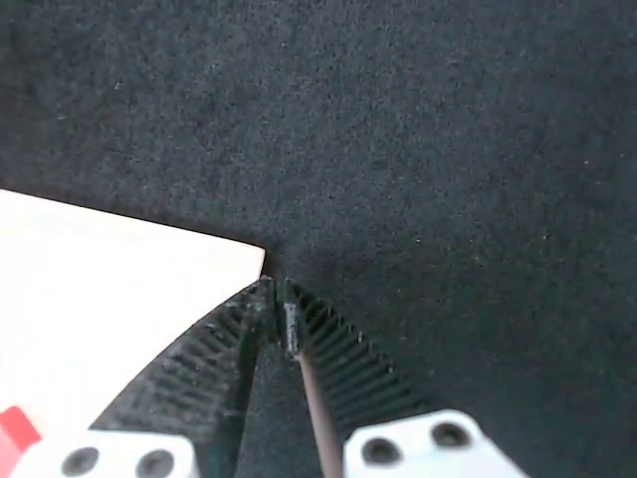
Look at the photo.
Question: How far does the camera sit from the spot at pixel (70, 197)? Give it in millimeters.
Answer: 138 mm.

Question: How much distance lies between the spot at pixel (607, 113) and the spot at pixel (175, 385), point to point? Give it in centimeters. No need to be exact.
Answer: 15 cm.

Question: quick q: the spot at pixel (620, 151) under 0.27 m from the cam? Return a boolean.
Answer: True

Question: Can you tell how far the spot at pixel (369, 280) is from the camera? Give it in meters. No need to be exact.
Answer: 0.14 m.

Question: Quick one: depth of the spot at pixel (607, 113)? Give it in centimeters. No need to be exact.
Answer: 14 cm.

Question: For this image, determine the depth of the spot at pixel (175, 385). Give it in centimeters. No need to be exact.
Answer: 9 cm.

